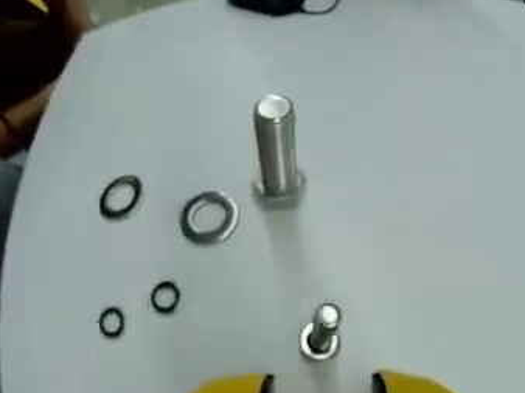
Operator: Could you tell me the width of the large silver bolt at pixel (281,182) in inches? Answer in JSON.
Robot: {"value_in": 0.7}
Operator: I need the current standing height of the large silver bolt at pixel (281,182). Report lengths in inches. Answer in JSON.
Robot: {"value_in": 2.7}
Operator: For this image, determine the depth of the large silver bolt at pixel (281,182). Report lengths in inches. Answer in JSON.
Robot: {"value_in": 7.2}
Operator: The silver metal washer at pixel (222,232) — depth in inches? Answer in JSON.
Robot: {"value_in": 7.4}
